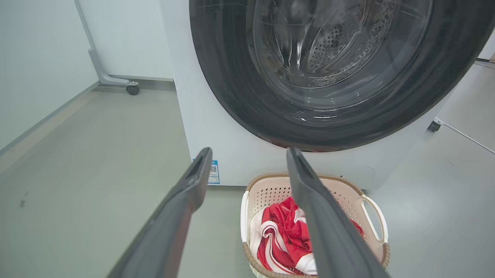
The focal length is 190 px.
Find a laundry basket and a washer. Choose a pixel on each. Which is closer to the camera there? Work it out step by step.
Laundry basket: at (268, 188), depth ~ 50.9 cm
Washer: at (322, 76), depth ~ 40.9 cm
Depths: 40.9 < 50.9
Closer to the camera: washer
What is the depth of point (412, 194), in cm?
69.2
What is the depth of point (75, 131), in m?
0.77
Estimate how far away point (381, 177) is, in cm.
58.7
